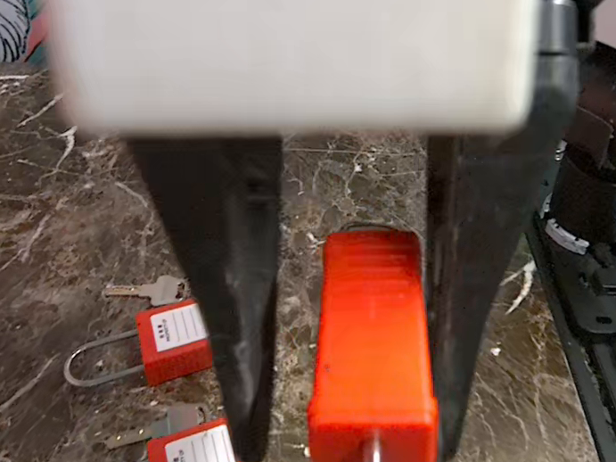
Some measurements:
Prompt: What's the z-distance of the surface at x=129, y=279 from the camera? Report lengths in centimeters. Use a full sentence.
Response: Along the camera's viewing axis, the surface at x=129, y=279 is 42.4 centimeters out.

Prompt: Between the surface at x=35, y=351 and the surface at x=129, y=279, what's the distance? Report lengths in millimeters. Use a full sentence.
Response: The real-world distance between the surface at x=35, y=351 and the surface at x=129, y=279 is approximately 71 millimeters.

